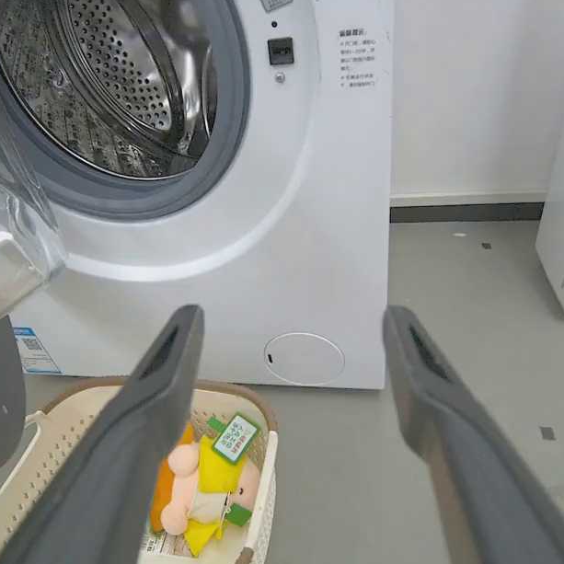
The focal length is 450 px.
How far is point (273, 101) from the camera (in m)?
0.438
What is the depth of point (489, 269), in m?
0.894
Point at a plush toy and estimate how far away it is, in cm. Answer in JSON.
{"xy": [214, 484], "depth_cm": 51.0}
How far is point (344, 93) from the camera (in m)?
0.404
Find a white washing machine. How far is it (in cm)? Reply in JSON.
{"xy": [194, 77], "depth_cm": 80.2}
